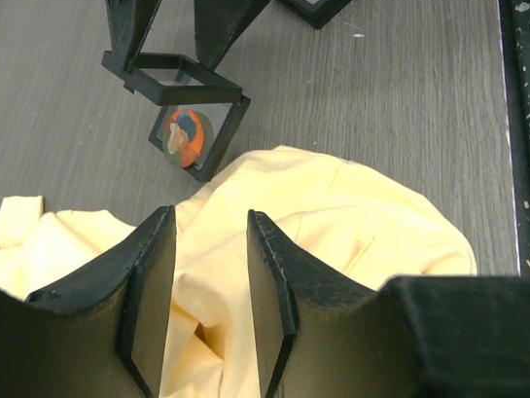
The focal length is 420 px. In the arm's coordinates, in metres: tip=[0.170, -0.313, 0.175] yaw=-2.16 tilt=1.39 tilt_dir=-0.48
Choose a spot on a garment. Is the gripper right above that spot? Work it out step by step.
Garment: pixel (370, 227)
Going straight down, the gripper lands at: (327, 295)
Offset right in the picture: about 0.038 m
Offset up in the picture: about 0.031 m
Picture right, in the arm's axes = (cos(yaw), sin(yaw)) = (cos(-2.16), sin(-2.16)) = (-0.556, -0.831)
Picture up, in the arm's axes = (-sin(yaw), cos(yaw)) = (0.831, -0.556)
Move = offset right * picture right + offset up * picture up = 0.038 * (-0.556, -0.831) + 0.031 * (0.831, -0.556) = (0.005, -0.049) m
Goal = tip + move = (0.170, -0.313) + (0.005, -0.049) = (0.175, -0.362) m
Distance to move = sqrt(0.005^2 + (-0.049)^2) = 0.049 m
Lined up (within 0.02 m)? 0.049 >= 0.02, so no
